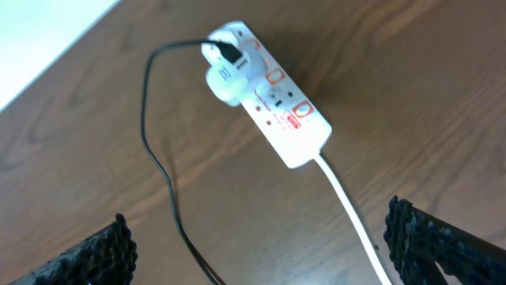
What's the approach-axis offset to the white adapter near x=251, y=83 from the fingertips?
22.2 cm.
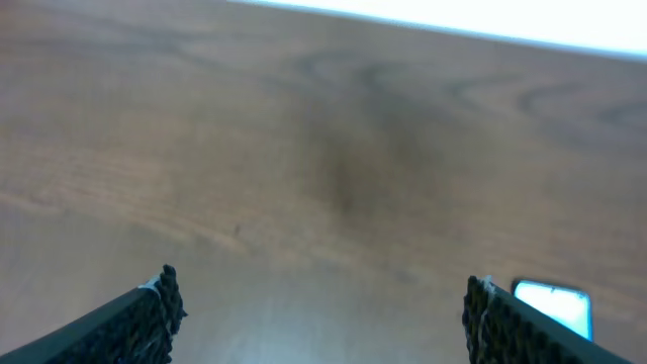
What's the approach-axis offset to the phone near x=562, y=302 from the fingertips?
17.4 cm.
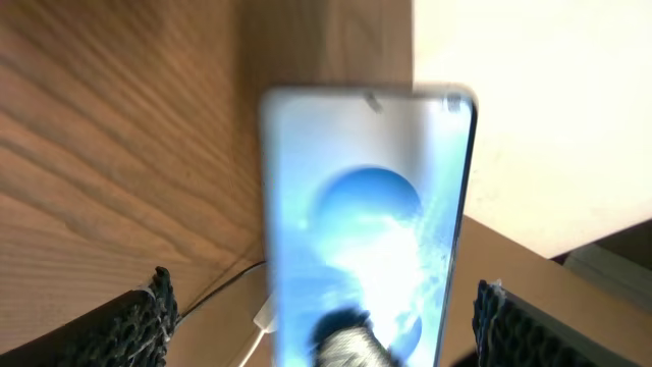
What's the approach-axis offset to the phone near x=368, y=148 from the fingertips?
4.6 cm.
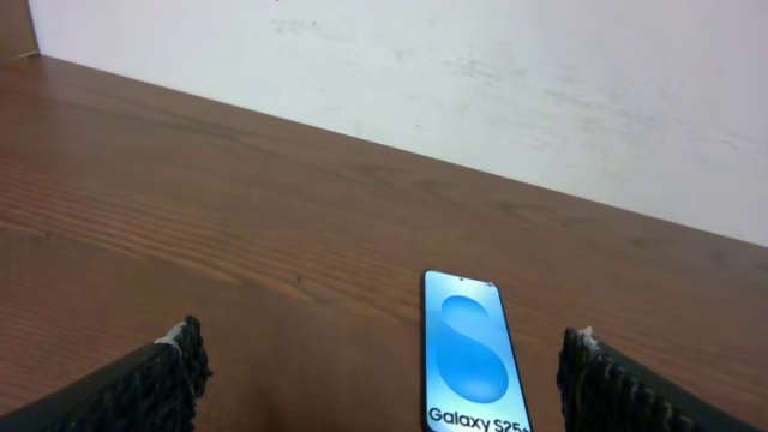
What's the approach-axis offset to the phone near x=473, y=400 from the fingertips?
11.3 cm.
